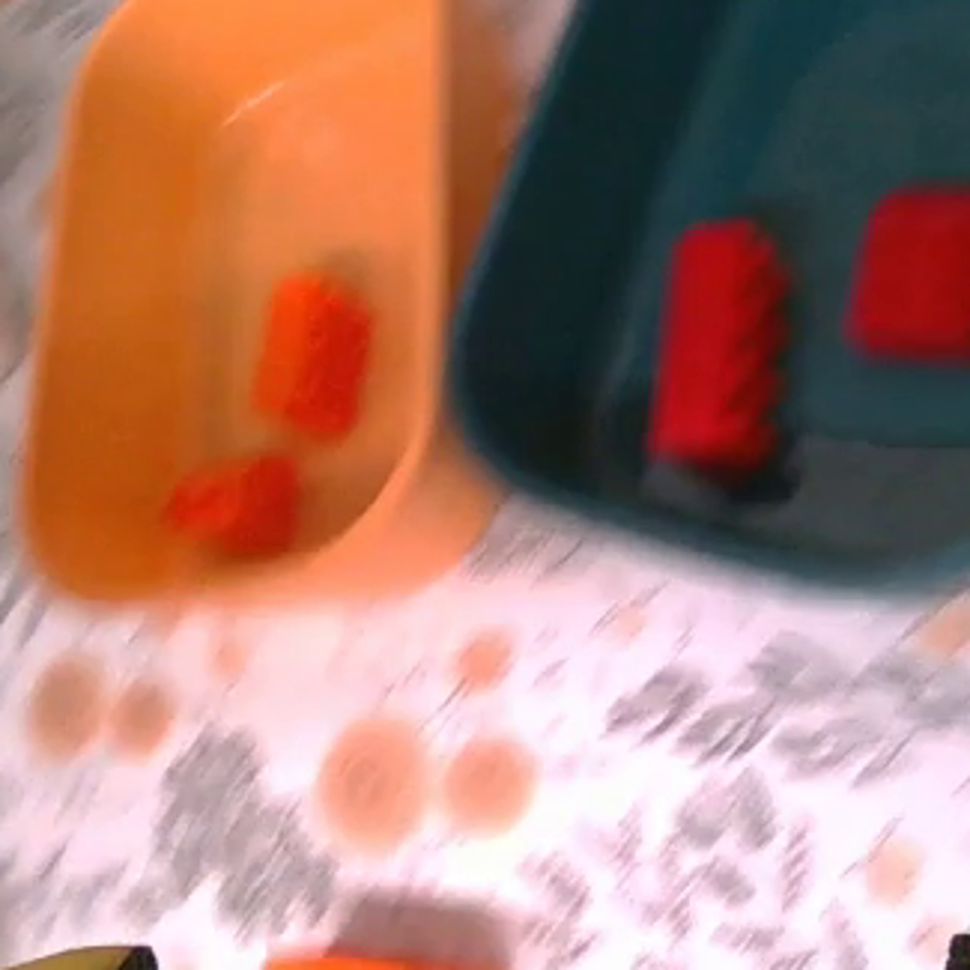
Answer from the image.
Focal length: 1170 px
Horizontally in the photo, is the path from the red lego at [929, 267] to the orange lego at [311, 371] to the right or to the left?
left
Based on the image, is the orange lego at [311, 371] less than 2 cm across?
no
